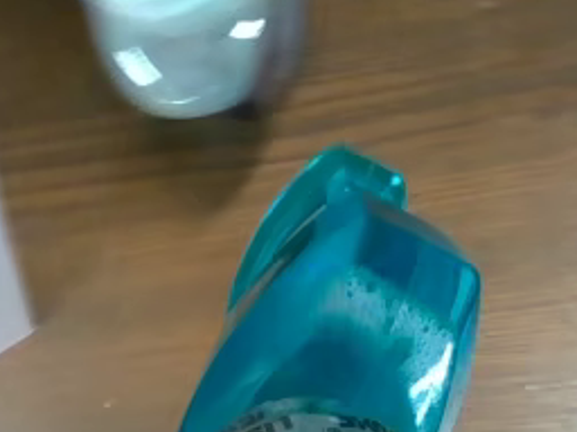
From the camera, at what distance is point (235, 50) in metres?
0.190

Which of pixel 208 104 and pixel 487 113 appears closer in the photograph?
pixel 208 104

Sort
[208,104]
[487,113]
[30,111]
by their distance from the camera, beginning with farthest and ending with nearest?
[30,111], [487,113], [208,104]

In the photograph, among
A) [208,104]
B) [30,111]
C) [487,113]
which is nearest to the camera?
[208,104]

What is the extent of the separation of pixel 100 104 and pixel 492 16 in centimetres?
15.8

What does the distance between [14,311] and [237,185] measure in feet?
0.358

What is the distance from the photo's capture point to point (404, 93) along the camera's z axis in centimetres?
28.6

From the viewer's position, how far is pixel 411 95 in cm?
28.6

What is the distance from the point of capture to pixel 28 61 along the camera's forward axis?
0.301 meters

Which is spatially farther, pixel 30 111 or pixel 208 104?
pixel 30 111

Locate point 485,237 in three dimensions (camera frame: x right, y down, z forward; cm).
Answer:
(7.7, 0.8, 29.0)

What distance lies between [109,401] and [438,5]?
21.4 centimetres

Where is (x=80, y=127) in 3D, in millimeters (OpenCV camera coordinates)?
(-87, -37, 303)

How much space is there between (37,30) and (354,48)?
0.130 meters

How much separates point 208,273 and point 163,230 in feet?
0.085

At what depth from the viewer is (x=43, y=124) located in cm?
30.4

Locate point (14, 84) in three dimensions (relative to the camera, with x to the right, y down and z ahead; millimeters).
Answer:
(-115, -55, 303)

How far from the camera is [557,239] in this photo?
0.942 ft

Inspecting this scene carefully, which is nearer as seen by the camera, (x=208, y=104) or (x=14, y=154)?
(x=208, y=104)

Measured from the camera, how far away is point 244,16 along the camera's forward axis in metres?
0.186

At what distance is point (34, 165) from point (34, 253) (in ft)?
0.125

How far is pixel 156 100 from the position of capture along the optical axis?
198 mm

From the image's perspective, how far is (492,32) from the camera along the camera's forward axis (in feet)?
0.917
